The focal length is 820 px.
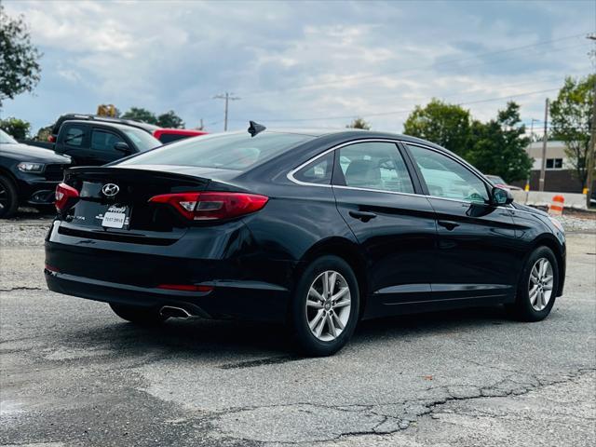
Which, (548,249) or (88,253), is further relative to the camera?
(548,249)

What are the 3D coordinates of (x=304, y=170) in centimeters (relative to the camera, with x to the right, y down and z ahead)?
(4, -36, 568)

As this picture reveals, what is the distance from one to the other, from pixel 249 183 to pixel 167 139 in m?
17.1

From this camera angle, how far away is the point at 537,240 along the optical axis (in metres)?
7.61

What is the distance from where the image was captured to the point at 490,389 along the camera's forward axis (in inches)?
200

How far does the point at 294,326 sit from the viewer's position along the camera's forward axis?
5.37m

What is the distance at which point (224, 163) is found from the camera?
5.66 m

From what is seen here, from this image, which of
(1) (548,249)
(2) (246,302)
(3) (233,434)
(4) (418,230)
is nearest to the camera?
(3) (233,434)

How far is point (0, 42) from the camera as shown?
5478 centimetres

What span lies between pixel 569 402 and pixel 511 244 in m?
2.53

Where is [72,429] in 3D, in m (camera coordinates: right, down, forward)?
(-1.08, 0.98, 3.91)

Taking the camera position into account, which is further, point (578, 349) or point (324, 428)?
point (578, 349)

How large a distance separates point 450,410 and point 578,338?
9.21ft

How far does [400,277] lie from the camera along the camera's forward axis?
6172 mm

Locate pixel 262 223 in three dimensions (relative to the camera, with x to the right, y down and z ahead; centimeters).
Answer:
(-23, 0, 519)

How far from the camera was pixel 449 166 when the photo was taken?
6.96 meters

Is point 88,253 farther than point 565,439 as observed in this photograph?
Yes

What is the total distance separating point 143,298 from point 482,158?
7683 centimetres

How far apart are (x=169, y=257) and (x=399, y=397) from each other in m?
1.63

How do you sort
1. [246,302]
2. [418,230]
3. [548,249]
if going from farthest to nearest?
[548,249], [418,230], [246,302]

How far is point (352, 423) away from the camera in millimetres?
4211

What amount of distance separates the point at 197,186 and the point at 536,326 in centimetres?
382

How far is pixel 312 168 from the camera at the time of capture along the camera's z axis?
5754 mm
